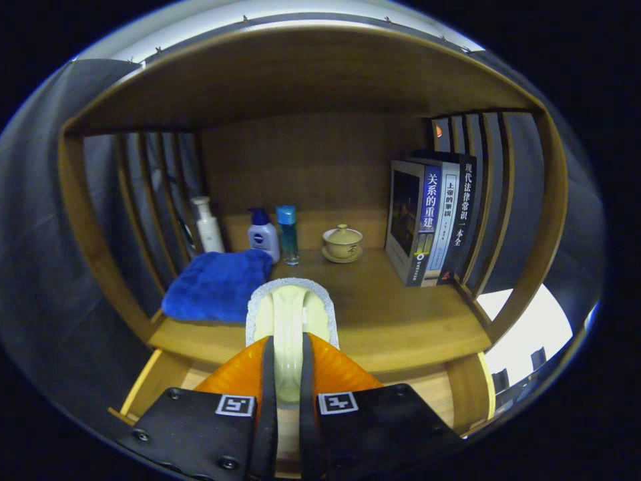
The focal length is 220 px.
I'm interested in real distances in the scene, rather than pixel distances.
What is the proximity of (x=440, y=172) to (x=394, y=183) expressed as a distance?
0.501 feet

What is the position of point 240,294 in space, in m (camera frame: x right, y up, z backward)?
(-0.113, -0.088, -0.289)

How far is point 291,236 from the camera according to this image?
44.7cm

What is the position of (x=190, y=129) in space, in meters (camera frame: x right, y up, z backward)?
(-0.276, 0.292, -0.365)

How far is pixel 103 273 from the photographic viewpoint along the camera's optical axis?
0.17 m

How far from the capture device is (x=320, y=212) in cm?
50.4

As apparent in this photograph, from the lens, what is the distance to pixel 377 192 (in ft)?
1.58

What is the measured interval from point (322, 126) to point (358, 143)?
0.289 feet

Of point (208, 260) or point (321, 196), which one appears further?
point (321, 196)

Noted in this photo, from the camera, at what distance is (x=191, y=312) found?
0.866 ft

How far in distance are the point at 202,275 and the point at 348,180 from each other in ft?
1.22

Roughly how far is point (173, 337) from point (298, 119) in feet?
1.75

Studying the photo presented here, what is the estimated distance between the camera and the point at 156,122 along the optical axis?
0.789ft

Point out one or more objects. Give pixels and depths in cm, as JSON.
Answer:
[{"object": "open light-wood drawer", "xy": [149, 381], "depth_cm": 18.3}, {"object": "folded blue towel", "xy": [219, 284], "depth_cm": 30.9}]

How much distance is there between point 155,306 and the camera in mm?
280

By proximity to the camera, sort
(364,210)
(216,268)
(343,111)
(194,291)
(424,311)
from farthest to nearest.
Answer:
(364,210), (343,111), (216,268), (424,311), (194,291)

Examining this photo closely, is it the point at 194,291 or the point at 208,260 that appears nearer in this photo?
the point at 194,291

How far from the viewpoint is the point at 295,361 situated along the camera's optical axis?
10.9cm
